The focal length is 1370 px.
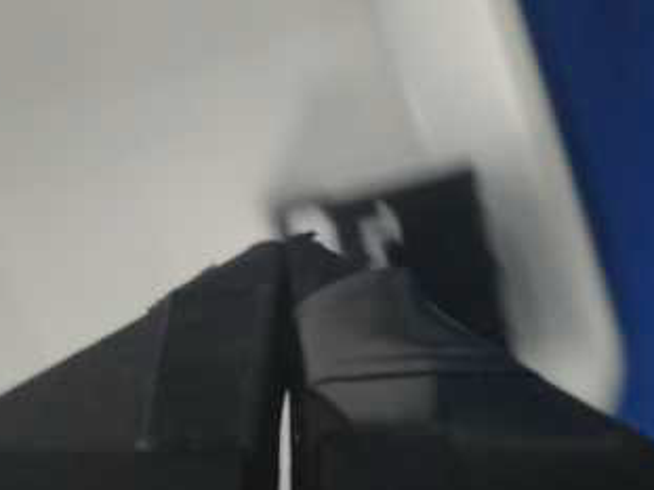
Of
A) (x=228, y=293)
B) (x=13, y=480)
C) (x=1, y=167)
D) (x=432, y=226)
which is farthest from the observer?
(x=1, y=167)

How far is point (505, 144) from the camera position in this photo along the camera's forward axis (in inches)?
13.51

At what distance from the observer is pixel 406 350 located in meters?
0.112

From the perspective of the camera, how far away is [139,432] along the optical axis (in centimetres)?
9.2

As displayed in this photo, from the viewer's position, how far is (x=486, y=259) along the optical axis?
12.44 inches

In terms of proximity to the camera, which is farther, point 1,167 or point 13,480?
point 1,167

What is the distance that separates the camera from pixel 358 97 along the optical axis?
0.365m

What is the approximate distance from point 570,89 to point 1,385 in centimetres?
29.5

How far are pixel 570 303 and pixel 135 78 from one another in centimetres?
12.7

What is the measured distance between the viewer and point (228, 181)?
1.186 feet

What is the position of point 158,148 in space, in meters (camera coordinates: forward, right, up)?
(0.360, -0.044, 0.026)

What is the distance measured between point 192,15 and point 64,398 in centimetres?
27.4

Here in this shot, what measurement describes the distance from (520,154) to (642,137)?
0.055 m

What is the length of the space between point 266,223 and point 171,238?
1.00 inches

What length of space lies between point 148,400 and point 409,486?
23 millimetres

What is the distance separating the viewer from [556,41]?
1.232 ft

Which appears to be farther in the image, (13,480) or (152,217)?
(152,217)

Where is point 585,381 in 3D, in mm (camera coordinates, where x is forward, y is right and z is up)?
(352, 65, -35)

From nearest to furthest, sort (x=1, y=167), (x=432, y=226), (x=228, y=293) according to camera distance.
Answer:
(x=228, y=293) < (x=432, y=226) < (x=1, y=167)

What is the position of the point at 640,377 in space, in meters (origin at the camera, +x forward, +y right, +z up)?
(0.380, 0.085, -0.036)

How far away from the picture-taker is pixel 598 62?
377 mm

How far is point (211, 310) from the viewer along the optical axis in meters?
0.125

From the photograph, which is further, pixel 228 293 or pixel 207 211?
pixel 207 211
